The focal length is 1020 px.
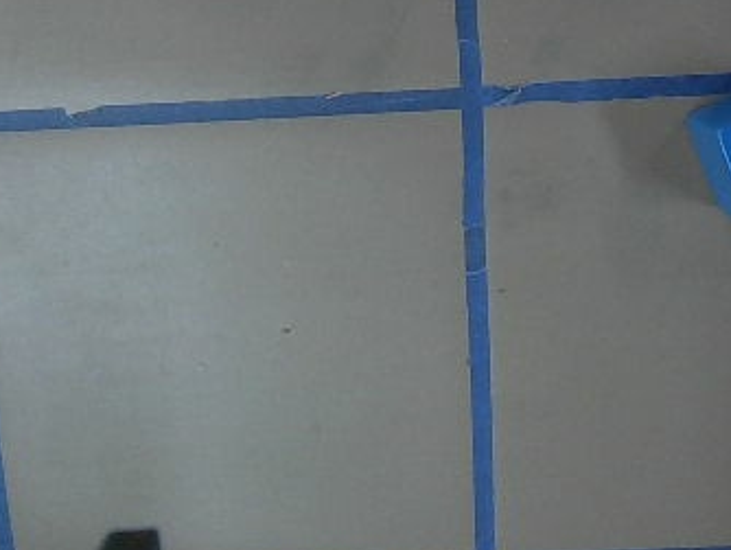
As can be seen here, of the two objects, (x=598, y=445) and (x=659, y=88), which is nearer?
(x=659, y=88)

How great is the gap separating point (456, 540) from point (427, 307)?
12.3cm

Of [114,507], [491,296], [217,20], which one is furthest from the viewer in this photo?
[114,507]

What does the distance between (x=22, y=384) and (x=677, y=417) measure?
0.322m

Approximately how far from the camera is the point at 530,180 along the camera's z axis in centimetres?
47.5

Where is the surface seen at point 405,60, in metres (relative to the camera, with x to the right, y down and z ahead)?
(0.019, -0.099, 0.461)

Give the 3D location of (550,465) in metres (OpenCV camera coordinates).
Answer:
(0.092, 0.094, 0.514)

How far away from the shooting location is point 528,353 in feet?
1.635

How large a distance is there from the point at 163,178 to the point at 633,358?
242 mm

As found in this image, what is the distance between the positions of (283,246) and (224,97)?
7.6 cm

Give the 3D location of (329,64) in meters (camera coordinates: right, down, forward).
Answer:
(-0.017, -0.097, 0.463)

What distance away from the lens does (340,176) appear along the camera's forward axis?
1.567ft

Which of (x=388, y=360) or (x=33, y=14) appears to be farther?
(x=388, y=360)

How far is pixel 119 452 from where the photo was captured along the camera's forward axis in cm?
52.1

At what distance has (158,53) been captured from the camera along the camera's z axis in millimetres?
465

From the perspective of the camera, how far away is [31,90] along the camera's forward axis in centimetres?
47.2

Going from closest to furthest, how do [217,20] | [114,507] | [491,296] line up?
1. [217,20]
2. [491,296]
3. [114,507]

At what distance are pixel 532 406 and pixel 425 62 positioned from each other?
176 mm

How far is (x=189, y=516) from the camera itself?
1.736 ft

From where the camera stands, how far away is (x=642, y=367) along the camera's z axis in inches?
19.62

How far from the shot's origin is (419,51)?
46.0 cm

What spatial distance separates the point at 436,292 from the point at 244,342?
97mm

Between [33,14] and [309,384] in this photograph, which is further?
[309,384]
